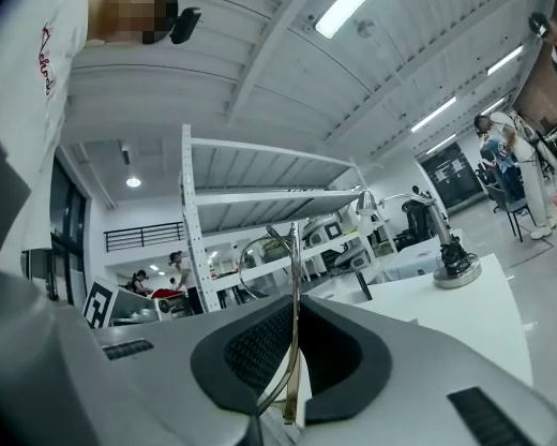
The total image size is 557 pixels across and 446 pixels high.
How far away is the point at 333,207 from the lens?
77.30 inches

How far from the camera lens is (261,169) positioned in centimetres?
146.6

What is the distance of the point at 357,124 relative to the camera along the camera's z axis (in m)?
2.410

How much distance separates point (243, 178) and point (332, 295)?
49.06 inches

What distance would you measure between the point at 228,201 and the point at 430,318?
37.21 inches

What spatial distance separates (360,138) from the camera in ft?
10.174

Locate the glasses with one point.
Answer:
(296, 315)

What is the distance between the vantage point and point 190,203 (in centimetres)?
76.0

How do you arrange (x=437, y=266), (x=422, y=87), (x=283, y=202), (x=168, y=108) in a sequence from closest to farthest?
(x=437, y=266) < (x=283, y=202) < (x=168, y=108) < (x=422, y=87)

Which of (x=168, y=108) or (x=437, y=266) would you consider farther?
(x=168, y=108)

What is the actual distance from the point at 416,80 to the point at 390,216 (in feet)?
12.691

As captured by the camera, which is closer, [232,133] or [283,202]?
[283,202]

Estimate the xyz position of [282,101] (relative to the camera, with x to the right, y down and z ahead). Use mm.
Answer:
(14, -1630, 1846)

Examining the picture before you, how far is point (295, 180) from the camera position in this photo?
1882 mm

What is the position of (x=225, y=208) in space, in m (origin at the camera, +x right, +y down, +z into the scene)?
(-0.343, -0.091, 1.029)

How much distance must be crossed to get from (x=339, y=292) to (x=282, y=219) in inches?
43.02

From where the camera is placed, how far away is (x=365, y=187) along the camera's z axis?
1861 millimetres

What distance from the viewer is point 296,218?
183.0cm
